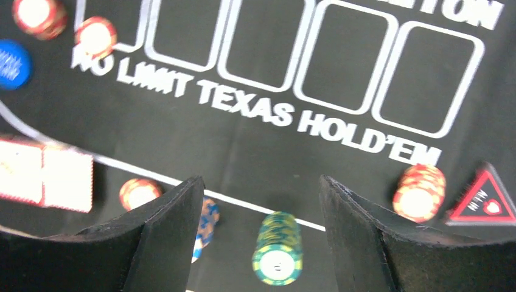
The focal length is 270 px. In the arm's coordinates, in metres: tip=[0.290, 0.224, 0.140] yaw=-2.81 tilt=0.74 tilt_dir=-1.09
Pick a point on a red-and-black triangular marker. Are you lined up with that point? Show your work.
Red-and-black triangular marker: pixel (484, 208)
Going straight down, the gripper lands at: (277, 164)
Error right in the image ≈ 0.205 m
Error up in the image ≈ -0.040 m
Image right, in the arm's axes = (cos(yaw), sin(yaw)) = (cos(-2.81), sin(-2.81)) = (-0.946, -0.326)
Image up, in the arm's axes = (-sin(yaw), cos(yaw)) = (0.326, -0.946)
Move = error right × image right + error up × image up = 0.205 × (-0.946, -0.326) + (-0.040) × (0.326, -0.946) = (-0.207, -0.029) m
Goal = tip + move = (0.290, 0.224) + (-0.207, -0.029) = (0.083, 0.195) m
Length of the move = √((-0.207)² + (-0.029)²) = 0.209 m
Lined up (within 0.02 m)? 0.209 ≥ 0.02, so no
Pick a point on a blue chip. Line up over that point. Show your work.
Blue chip: pixel (15, 58)
Going straight down, the gripper lands at: (277, 164)
Error right in the image ≈ -0.282 m
Error up in the image ≈ 0.114 m
Image right, in the arm's axes = (cos(yaw), sin(yaw)) = (cos(-2.81), sin(-2.81)) = (-0.946, -0.326)
Image up, in the arm's axes = (-sin(yaw), cos(yaw)) = (0.326, -0.946)
Move = error right × image right + error up × image up = -0.282 × (-0.946, -0.326) + 0.114 × (0.326, -0.946) = (0.304, -0.016) m
Goal = tip + move = (0.290, 0.224) + (0.304, -0.016) = (0.594, 0.208) m
Length of the move = √(0.304² + (-0.016)²) = 0.304 m
Lined up before the move (within 0.02 m)? 0.304 ≥ 0.02, so no
